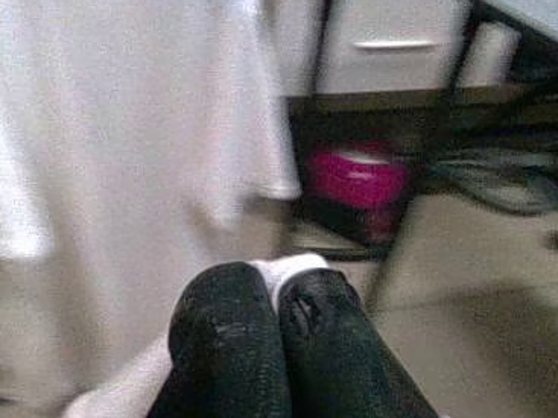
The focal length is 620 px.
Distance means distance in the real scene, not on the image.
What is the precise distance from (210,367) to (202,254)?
66.5 cm

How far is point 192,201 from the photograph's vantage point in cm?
66.4

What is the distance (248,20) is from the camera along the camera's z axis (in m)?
0.56

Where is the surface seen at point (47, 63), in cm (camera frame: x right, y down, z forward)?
(-25.1, -15.8, 66.6)

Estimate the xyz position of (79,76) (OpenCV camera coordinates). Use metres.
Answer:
(-0.215, -0.142, 0.663)

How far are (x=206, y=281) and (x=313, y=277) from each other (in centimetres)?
1.5

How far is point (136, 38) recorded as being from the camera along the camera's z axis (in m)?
0.62

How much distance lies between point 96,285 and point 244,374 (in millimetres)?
805

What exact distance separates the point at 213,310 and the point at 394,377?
0.073 feet

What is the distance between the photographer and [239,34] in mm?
567

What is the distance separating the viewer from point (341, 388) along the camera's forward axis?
0.07m

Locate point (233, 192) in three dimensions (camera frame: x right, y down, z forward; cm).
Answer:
(-4.7, -1.6, 63.2)

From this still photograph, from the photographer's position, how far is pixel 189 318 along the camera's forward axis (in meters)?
0.08

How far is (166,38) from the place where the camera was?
0.60 m

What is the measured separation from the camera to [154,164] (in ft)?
2.24

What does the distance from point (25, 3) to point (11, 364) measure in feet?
1.46

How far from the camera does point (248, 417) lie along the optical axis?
6.0 centimetres

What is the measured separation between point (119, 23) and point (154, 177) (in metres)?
0.17
